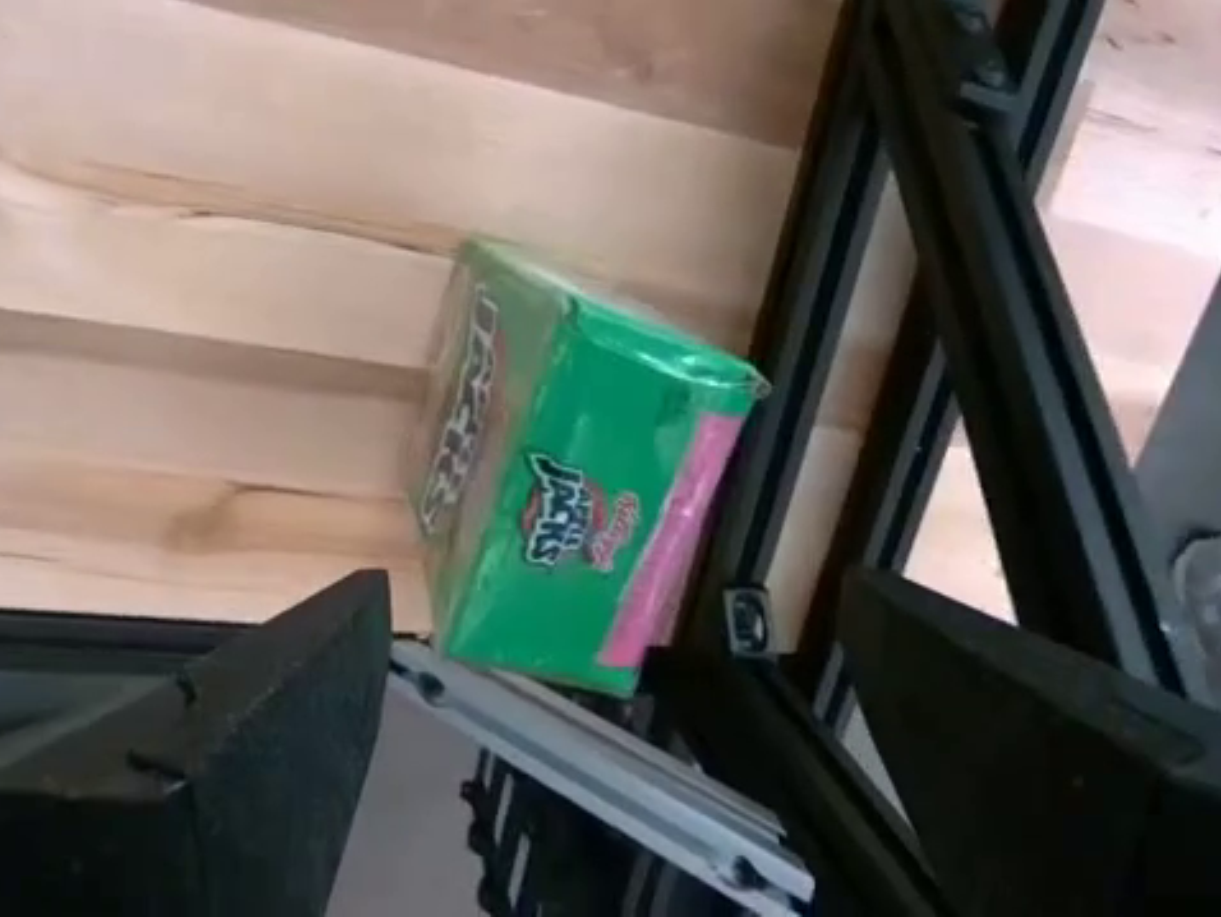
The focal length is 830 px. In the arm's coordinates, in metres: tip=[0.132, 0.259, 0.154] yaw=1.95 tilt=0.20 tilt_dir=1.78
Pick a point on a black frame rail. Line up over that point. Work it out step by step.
Black frame rail: pixel (915, 381)
Going straight down, the gripper lands at: (552, 464)
Error right in the image ≈ 0.148 m
Error up in the image ≈ -0.025 m, after correcting for the viewing angle (in raw pixels, the point is above the landing spot)
Image right, in the arm's axes = (cos(yaw), sin(yaw)) = (cos(1.95), sin(1.95)) = (-0.370, 0.929)
Image up, in the arm's axes = (-sin(yaw), cos(yaw)) = (-0.929, -0.370)
Move = error right × image right + error up × image up = 0.148 × (-0.370, 0.929) + (-0.025) × (-0.929, -0.370) = (-0.032, 0.147) m
New position = tip + move = (0.132, 0.259) + (-0.032, 0.147) = (0.100, 0.406) m
Distance to move = √((-0.032)² + 0.147²) = 0.150 m
Lined up before moving (within 0.02 m)? 0.150 ≥ 0.02, so no
